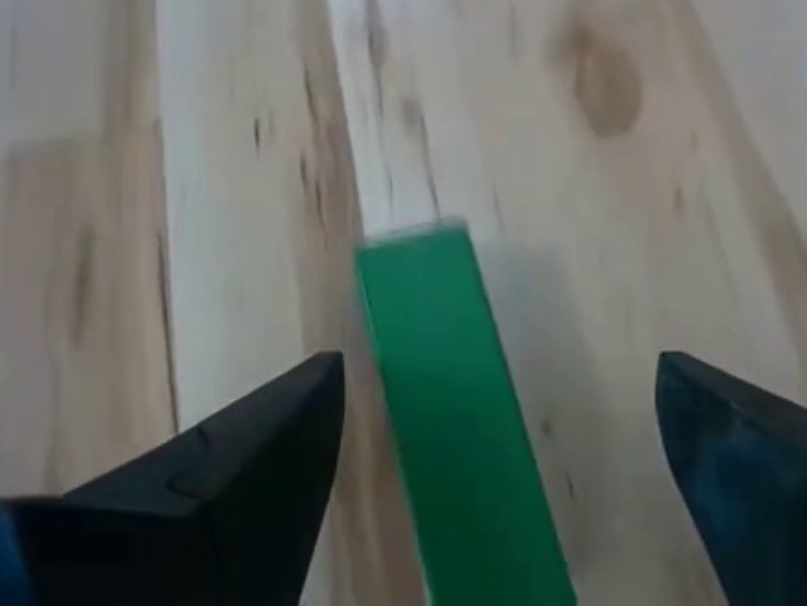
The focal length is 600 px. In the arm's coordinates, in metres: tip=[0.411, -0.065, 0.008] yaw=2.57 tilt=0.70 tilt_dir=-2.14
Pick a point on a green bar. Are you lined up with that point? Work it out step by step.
Green bar: pixel (445, 425)
Where the gripper would land if it went straight down: (506, 384)
Gap right in the image ≈ -0.011 m
Gap up in the image ≈ -0.007 m
Image right, in the arm's axes = (cos(yaw), sin(yaw)) = (cos(2.57), sin(2.57)) = (-0.841, 0.541)
Image up, in the arm's axes = (-sin(yaw), cos(yaw)) = (-0.541, -0.841)
Move = gap right × image right + gap up × image up = -0.011 × (-0.841, 0.541) + (-0.007) × (-0.541, -0.841) = (0.013, 0.000) m
Goal = tip + move = (0.411, -0.065) + (0.013, 0.000) = (0.424, -0.065) m
Distance to move = √(0.013² + 0.000²) = 0.013 m
Lined up (within 0.02 m)? 0.013 < 0.02, so yes
